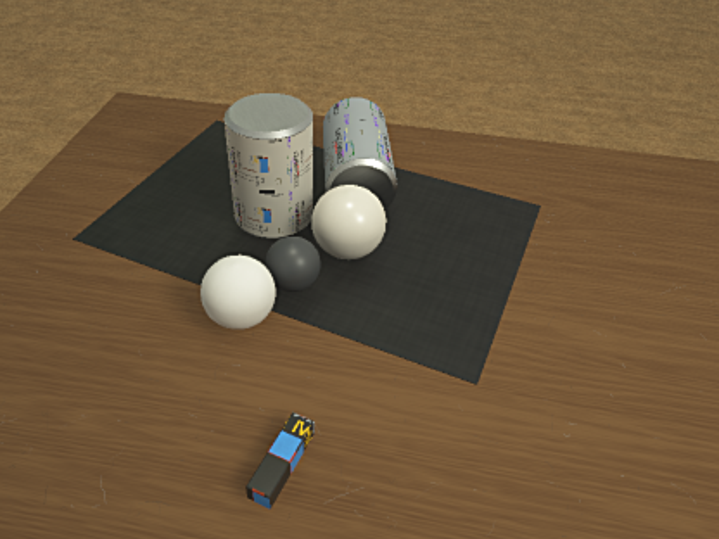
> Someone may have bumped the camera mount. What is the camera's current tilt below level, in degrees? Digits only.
42
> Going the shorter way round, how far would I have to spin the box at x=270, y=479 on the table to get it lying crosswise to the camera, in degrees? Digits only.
66
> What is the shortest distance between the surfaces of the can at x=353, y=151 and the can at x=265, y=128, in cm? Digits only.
1.1
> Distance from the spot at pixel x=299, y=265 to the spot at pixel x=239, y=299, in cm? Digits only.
6.3
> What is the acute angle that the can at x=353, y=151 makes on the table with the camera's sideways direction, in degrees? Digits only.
86
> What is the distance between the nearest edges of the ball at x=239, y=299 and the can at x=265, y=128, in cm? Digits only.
6.7
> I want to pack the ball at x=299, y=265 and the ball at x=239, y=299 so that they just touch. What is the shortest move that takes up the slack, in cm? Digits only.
0.5
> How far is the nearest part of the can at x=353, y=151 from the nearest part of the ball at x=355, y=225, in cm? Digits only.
1.2
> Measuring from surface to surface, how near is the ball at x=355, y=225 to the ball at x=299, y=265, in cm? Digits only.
1.0
